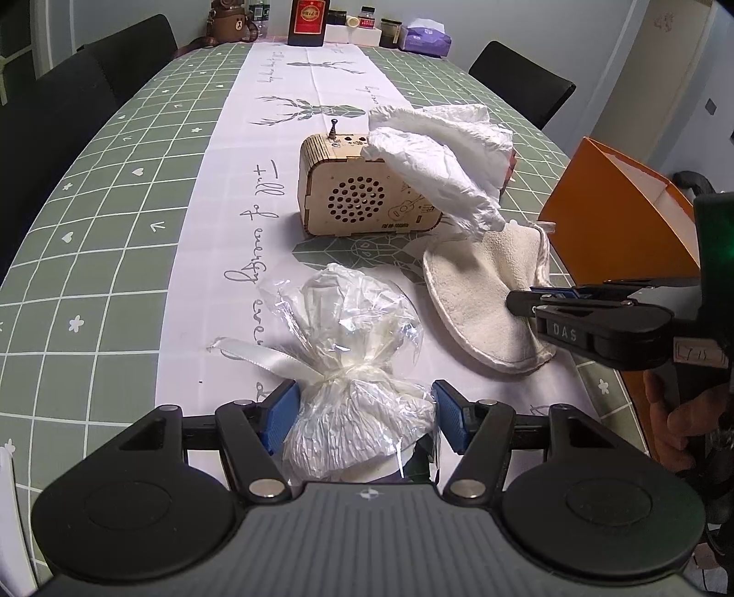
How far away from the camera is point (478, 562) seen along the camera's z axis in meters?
0.040

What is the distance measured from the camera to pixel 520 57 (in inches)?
26.27

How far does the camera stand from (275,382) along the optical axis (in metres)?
0.187

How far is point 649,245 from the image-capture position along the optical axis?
20.5 cm

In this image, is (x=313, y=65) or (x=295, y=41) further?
(x=295, y=41)

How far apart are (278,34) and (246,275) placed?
0.959 metres

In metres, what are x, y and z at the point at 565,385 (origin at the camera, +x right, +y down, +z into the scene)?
(0.148, 0.059, 0.222)

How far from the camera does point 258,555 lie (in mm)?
42

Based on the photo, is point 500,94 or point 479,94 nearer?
point 479,94

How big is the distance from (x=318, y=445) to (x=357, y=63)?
2.537ft

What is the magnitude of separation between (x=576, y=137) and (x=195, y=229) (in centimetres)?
168.6

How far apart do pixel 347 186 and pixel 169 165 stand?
214 mm

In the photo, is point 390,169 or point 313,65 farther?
point 313,65

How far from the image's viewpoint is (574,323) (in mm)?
142

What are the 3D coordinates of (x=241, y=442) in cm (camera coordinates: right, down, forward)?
(-3.1, 3.4, 7.6)

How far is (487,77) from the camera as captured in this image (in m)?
0.766

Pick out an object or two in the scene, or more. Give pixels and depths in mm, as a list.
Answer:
- cellophane pouch (353, 367): 141 mm

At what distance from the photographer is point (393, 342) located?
149 mm
